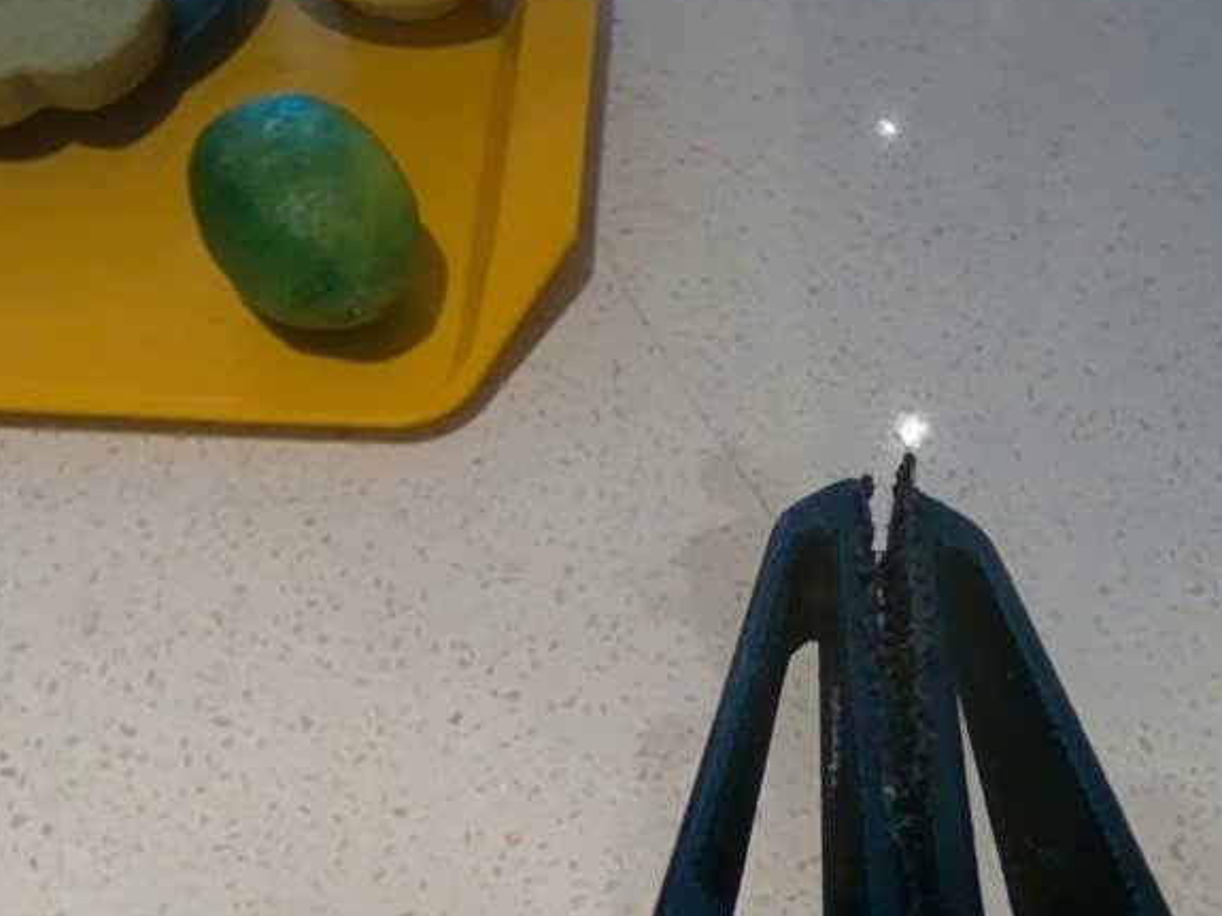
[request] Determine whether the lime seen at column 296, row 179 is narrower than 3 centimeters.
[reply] no
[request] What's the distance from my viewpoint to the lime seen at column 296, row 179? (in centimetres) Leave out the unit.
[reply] 39
